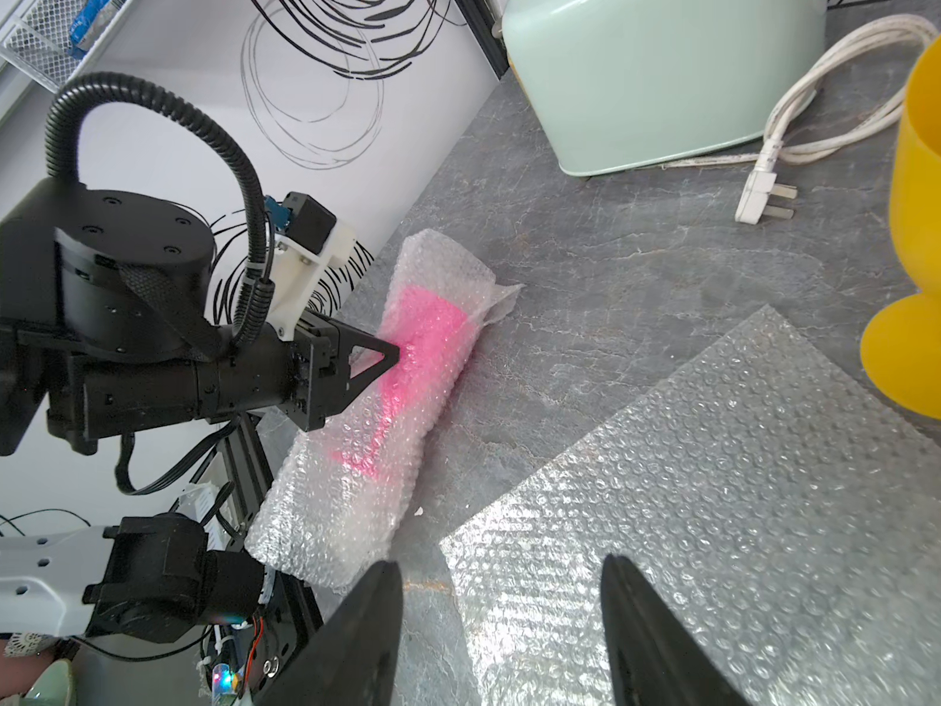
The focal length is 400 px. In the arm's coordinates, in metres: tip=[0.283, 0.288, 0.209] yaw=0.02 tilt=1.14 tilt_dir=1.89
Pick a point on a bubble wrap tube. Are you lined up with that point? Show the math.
Bubble wrap tube: at (336, 501)
Spot straight below the gripper: (679, 615)
Offset right in the image: about -0.249 m
Offset up in the image: about 0.077 m
Image right, in the arm's axes = (cos(yaw), sin(yaw)) = (cos(0.02), sin(0.02)) = (1.000, 0.020)
Image up, in the arm's axes = (-sin(yaw), cos(yaw)) = (-0.020, 1.000)
Move = offset right * image right + offset up * image up = -0.249 * (1.000, 0.020) + 0.077 * (-0.020, 1.000) = (-0.251, 0.072) m
Target = tip + move = (0.283, 0.288) + (-0.251, 0.072) = (0.032, 0.360) m
Length of the move = sqrt((-0.251)^2 + 0.072^2) = 0.261 m
Lined up (within 0.02 m)? 0.261 >= 0.02, so no
